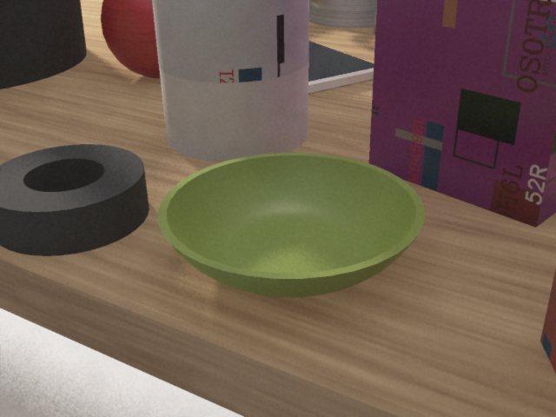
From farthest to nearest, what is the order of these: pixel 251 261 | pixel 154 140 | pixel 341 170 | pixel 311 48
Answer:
pixel 311 48, pixel 154 140, pixel 341 170, pixel 251 261

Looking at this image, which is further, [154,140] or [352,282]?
[154,140]

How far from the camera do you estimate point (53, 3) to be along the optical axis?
0.445 m

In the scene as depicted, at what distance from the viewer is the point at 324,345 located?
203mm

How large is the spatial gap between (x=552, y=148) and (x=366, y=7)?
0.347m

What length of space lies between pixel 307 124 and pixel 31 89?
19.9cm

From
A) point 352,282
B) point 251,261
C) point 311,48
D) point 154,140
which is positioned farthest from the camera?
point 311,48

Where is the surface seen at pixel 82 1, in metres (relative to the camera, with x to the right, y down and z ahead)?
(-0.205, -0.217, 0.697)

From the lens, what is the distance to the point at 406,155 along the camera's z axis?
29.7 cm

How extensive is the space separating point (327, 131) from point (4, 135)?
0.175 m

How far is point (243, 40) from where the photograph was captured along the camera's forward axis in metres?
0.297

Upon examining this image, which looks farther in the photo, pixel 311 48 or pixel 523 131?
pixel 311 48

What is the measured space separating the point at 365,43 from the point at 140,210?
310 mm

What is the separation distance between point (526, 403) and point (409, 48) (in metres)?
0.154

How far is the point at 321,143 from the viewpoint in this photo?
1.126 ft

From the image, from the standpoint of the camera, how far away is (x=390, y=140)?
300 millimetres

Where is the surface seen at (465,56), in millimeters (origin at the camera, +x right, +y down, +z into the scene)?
(73, -59, 259)

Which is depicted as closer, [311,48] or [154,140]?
[154,140]

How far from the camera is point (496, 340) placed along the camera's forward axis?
20.3cm

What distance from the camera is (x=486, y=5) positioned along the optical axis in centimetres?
24.6

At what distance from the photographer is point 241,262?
0.777 feet

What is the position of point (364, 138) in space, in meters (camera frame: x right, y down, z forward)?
(0.045, -0.037, 0.349)

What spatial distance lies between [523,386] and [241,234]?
115 millimetres
